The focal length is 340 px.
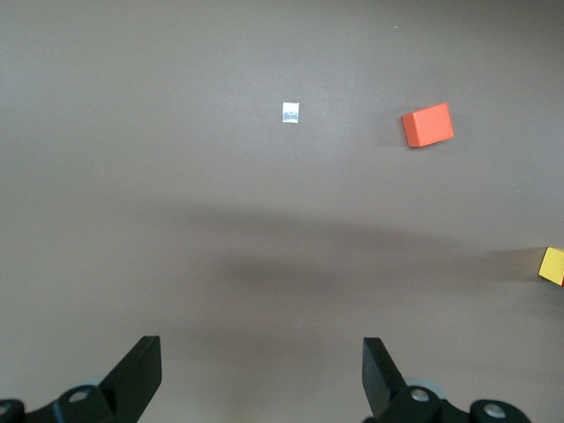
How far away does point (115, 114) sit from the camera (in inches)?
20.75

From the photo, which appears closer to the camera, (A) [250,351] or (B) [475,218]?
(B) [475,218]

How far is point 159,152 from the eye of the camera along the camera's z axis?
53.6cm

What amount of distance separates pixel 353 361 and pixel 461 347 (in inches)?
7.34

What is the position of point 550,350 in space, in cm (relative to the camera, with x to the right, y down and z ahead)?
(45.9, 23.9, 57.8)

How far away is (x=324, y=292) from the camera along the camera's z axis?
1.863 ft

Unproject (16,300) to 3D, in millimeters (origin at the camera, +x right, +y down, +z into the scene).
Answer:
(-453, 152, 581)

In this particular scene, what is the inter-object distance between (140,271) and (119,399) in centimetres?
49.0

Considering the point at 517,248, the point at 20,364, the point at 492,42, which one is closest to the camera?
the point at 492,42

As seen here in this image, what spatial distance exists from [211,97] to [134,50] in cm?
13.2

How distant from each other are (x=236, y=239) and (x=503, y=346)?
49.0cm

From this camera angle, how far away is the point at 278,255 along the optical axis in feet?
1.83

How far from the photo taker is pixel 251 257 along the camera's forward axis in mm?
561

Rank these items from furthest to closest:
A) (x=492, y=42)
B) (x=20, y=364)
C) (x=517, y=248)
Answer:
(x=20, y=364) → (x=517, y=248) → (x=492, y=42)

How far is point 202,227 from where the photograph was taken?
21.83 inches

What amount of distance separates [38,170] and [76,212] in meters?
0.09

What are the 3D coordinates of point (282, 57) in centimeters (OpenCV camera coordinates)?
(0.0, -22.9, 50.9)

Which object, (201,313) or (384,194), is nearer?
(384,194)

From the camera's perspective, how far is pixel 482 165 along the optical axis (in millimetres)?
530

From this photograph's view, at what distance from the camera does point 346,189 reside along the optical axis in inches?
21.26

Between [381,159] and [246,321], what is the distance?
0.34 meters

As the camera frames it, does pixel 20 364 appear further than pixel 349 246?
Yes

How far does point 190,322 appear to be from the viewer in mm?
581
